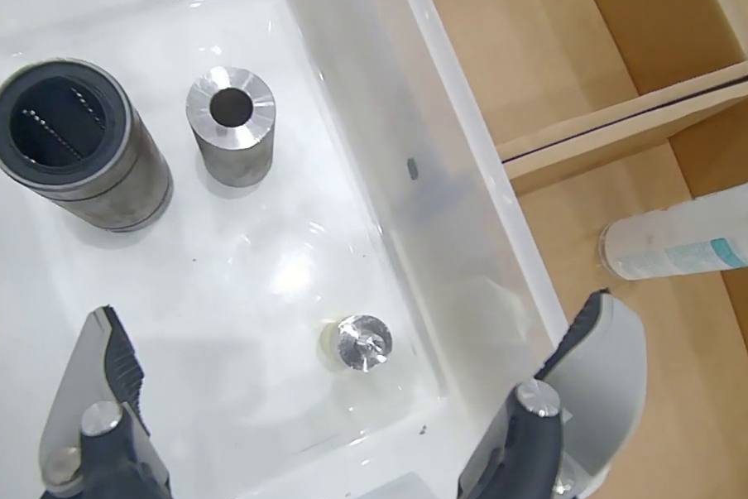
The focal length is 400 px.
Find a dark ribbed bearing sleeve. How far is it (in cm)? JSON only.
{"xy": [74, 142], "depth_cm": 17.8}
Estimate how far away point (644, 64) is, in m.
0.25
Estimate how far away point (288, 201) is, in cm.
22.3
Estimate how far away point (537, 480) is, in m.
0.07
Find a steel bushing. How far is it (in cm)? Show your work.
Pixel: (232, 124)
Edges: (190, 127), (274, 127)
Span in the image = 274 − 190 = 84 px
Real span ≈ 3.5 cm
Distance from the camera = focal length × real span / span in the image = 400 × 3.5 / 84 = 16.7 cm
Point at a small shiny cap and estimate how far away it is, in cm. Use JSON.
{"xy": [358, 344], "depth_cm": 17.4}
